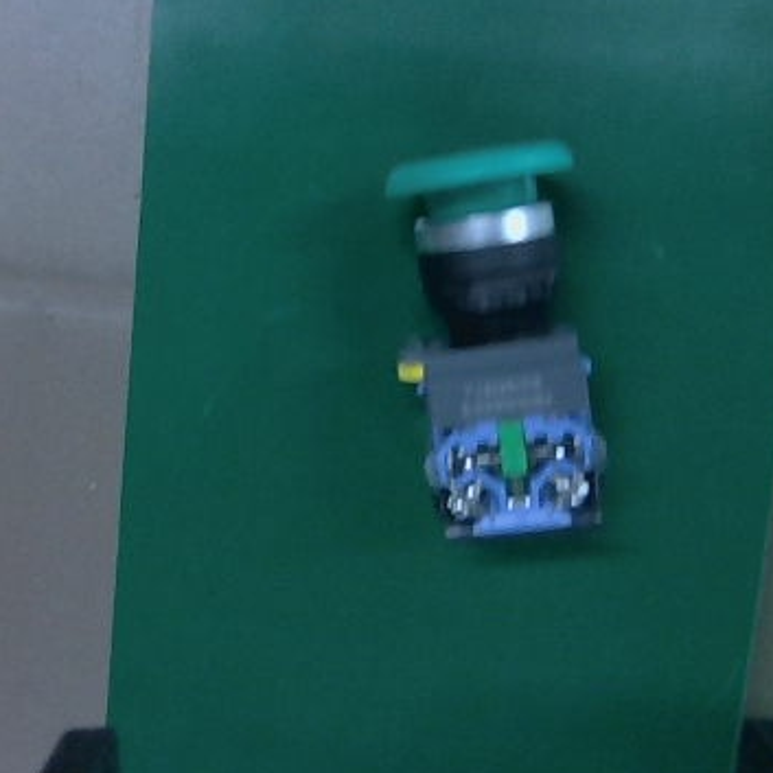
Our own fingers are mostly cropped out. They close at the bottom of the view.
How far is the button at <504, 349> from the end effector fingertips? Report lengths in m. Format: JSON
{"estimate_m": 0.089}
